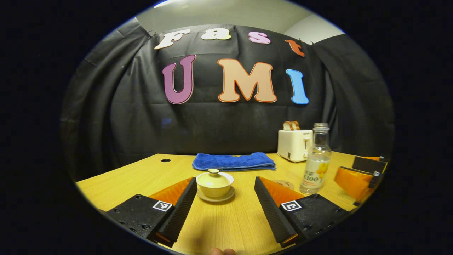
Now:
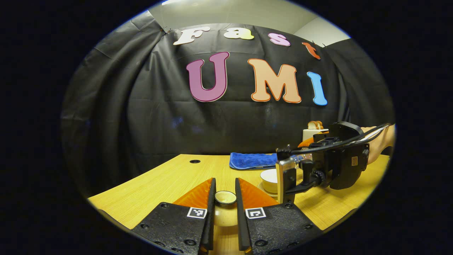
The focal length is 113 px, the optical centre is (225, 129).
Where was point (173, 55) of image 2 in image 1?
[153, 59]
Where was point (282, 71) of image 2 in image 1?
[256, 69]
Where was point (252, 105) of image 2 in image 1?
[221, 106]
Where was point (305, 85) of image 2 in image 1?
[282, 84]
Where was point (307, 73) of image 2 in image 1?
[286, 70]
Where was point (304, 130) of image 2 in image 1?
[279, 131]
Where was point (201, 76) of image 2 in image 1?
[174, 79]
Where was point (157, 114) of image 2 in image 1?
[135, 117]
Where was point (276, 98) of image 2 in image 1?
[247, 98]
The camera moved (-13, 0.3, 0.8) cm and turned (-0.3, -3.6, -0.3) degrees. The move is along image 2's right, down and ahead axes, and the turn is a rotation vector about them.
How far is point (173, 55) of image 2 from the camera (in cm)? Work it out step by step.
In image 1: (153, 59)
Lens distortion: too large to triangulate
Depth by eye ≈ 57.6 cm
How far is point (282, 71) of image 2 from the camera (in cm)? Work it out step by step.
In image 1: (256, 69)
Lens distortion: too large to triangulate
Depth by eye ≈ 54.6 cm
